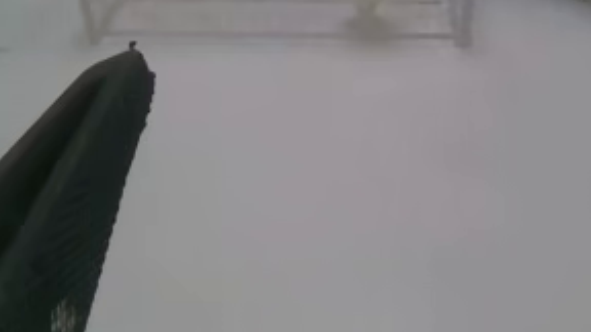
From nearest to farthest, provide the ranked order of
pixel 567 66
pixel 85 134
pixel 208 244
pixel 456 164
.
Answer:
pixel 85 134
pixel 208 244
pixel 456 164
pixel 567 66

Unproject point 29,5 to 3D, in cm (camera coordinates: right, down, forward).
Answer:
(-18.0, -11.1, 46.1)

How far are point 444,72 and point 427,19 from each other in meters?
0.051

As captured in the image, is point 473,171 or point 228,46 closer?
point 473,171

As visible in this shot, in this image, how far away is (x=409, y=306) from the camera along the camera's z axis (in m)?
0.275

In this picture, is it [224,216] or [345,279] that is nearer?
[345,279]

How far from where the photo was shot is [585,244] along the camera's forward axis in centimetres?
29.0

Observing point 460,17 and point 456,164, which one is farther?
point 460,17

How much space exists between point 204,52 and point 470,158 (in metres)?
0.176

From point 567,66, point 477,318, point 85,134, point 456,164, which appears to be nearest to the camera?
point 85,134

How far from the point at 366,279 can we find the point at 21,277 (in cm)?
21.4

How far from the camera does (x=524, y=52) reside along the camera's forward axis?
1.293ft

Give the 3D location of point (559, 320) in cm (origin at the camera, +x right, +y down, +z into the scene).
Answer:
(10.7, 6.2, 26.6)

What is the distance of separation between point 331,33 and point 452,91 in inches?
3.48

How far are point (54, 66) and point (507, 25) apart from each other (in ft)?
0.929

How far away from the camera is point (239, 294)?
28.5cm

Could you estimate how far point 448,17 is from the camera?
16.20 inches

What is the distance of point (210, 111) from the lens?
36.9 cm

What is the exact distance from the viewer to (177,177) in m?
0.334

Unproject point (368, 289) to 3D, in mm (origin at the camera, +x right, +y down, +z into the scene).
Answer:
(31, 51, 282)

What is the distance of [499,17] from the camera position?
42.5cm

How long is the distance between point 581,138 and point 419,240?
0.370 ft

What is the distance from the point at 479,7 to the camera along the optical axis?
43.4 cm
